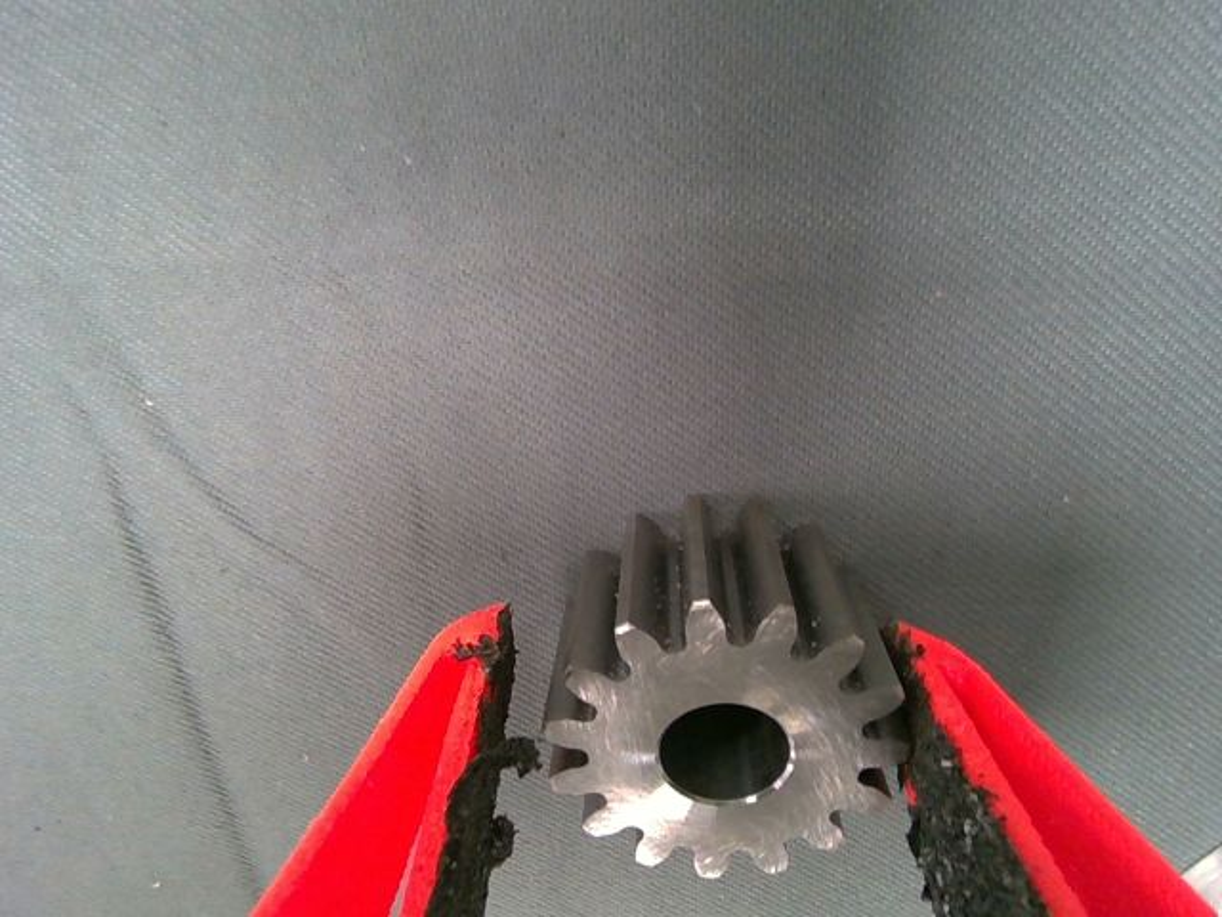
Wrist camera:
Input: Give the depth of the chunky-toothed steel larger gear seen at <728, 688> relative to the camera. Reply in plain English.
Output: About 7.8 cm from the camera.
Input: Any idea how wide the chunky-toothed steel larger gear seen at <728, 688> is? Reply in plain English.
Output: Maybe 3.8 cm.
